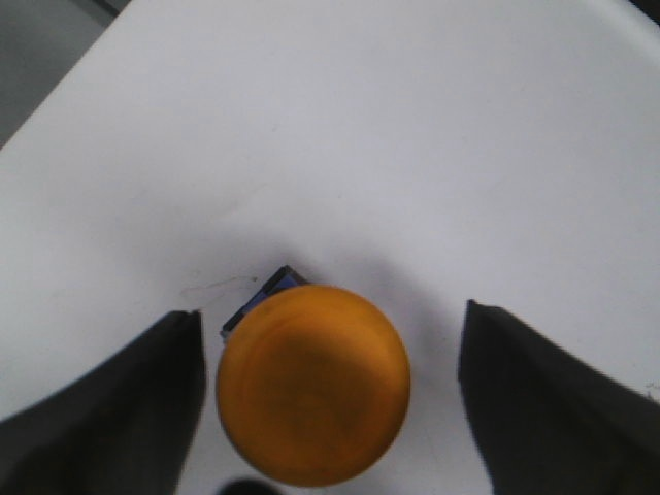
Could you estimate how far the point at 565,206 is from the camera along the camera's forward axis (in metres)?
0.191

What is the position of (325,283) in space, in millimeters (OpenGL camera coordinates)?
(-2, -20, -176)

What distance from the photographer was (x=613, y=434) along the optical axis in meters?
0.068

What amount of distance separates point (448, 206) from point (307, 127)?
58 millimetres

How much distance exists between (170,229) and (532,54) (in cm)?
14.9

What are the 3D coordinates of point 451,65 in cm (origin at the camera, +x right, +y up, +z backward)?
(4.5, 5.9, -19.0)

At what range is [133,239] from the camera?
6.64 inches

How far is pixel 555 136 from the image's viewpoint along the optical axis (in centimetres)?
19.3

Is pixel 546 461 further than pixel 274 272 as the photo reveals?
No

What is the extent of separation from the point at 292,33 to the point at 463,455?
16.1 centimetres

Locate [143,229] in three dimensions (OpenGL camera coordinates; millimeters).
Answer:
(-62, -2, -169)

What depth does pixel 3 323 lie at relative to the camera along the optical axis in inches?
6.33

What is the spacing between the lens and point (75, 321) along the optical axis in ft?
0.538

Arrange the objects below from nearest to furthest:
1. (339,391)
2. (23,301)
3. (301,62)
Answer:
(339,391)
(23,301)
(301,62)

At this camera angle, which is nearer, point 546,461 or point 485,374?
point 546,461

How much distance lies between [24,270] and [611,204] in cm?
20.8

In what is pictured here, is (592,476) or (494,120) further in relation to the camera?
(494,120)

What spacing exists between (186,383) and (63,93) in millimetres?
115

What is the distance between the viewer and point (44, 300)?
163mm

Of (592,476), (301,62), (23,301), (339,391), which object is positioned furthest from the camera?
(301,62)

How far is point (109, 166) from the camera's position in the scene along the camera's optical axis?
17.0cm

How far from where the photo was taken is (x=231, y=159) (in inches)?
6.91
